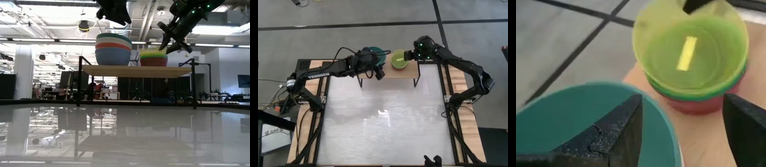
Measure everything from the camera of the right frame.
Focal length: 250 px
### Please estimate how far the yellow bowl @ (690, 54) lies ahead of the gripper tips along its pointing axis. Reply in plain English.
Along the tool axis, the yellow bowl @ (690, 54) sits beyond the tool tip by 0.159 metres.

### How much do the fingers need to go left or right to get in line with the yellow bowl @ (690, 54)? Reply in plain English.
To be in line with the yellow bowl @ (690, 54), the fingertips should slide 0.022 metres to the right.

